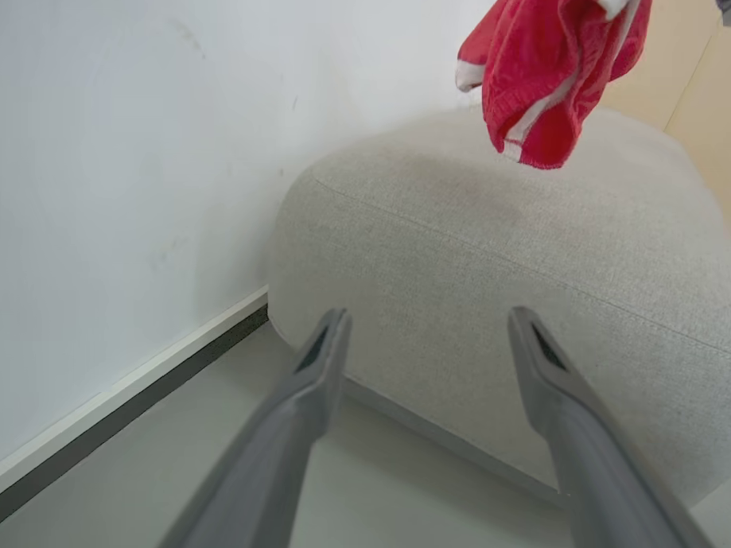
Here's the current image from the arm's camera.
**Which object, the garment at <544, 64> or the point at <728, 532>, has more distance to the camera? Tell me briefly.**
The point at <728, 532>, it's more distant.

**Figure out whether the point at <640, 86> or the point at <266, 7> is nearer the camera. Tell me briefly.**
The point at <266, 7> is closer to the camera.

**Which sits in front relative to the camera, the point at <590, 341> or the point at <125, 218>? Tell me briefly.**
the point at <590, 341>

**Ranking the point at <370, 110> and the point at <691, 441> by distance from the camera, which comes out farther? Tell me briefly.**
The more distant is the point at <370, 110>.

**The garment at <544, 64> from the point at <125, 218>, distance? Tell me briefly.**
That's roughly 412 mm.

